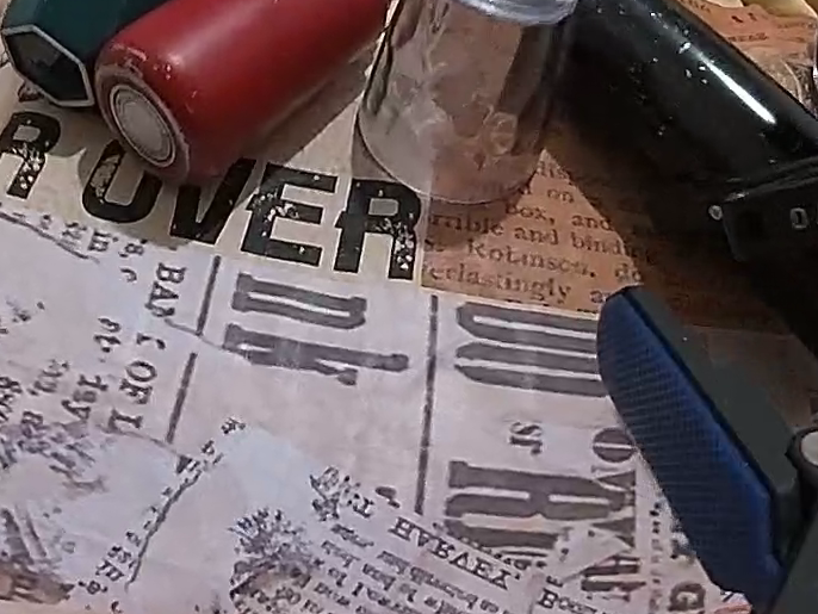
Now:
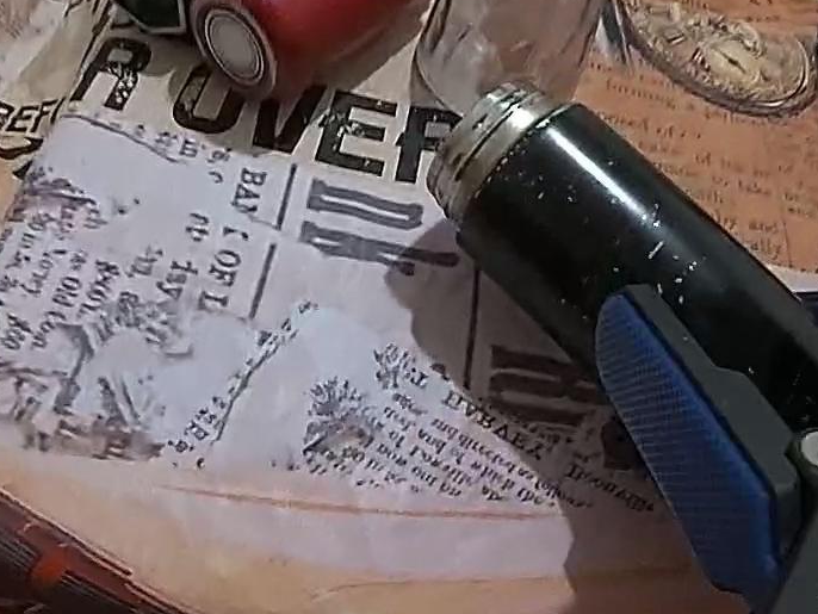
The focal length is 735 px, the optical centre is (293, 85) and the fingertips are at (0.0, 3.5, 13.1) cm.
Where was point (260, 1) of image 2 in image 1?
[165, 75]
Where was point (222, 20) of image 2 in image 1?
[126, 96]
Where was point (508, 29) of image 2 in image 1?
[459, 87]
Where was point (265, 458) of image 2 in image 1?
[187, 602]
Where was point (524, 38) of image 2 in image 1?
[478, 97]
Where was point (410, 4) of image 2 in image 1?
[352, 58]
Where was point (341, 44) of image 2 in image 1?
[272, 111]
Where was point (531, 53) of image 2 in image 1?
[487, 112]
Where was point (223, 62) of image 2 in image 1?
[133, 141]
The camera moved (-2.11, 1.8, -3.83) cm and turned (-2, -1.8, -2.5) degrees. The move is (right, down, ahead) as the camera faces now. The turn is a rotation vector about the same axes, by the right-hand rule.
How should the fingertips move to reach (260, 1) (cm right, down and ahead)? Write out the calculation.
Same point in image 1: (165, 75)
Lens distortion: small
With the camera's turn undone = (165, 75) rotated by (2, 1.8, 2.5) degrees = (190, 44)
Parallax in x = 190 - 260 = -70 px
Pixels from centre = 190 - 293 = -103 px
Depth = (focal length * move right - pixels from centre * move ahead) / parallax = (735 * (-2.11) - (-103) * (-3.83)) / (-70) = (-1550.85 - 394.49) / (-70) = -1945.34 / (-70) = 27.8 cm
Right of the camera = (x - centre x) * depth / focal length = (260 - 293) * 27.8 / 735 = -1.2 cm
Down from the camera = (y - centre y) * depth / focal length = (1 - 85) * 27.8 / 735 = -3.2 cm
Offset = (right, down, depth) - fingertips = (-1.2, -3.2, 27.8) - (0.0, 3.5, 13.1) = (-1.2, -6.7, 14.7) cm
Would closing now pinch that exact spot? no
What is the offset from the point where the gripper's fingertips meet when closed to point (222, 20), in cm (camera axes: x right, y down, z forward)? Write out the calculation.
Same point in image 1: (126, 96)
Lens distortion: small
With the camera's turn undone = (126, 96) rotated by (2, 1.8, 2.5) degrees = (150, 64)
Parallax in x = 150 - 222 = -72 px
Pixels from centre = 150 - 293 = -143 px
Depth = (focal length * move right - pixels from centre * move ahead) / parallax = (735 * (-2.11) - (-143) * (-3.83)) / (-72) = (-1550.85 - 547.69) / (-72) = -2098.54 / (-72) = 29.1 cm
Right of the camera = (x - centre x) * depth / focal length = (222 - 293) * 29.1 / 735 = -2.8 cm
Down from the camera = (y - centre y) * depth / focal length = (20 - 85) * 29.1 / 735 = -2.6 cm
Offset = (right, down, depth) - fingertips = (-2.8, -2.6, 29.1) - (0.0, 3.5, 13.1) = (-2.8, -6.1, 16.0) cm
Would closing now pinch that exact spot? no
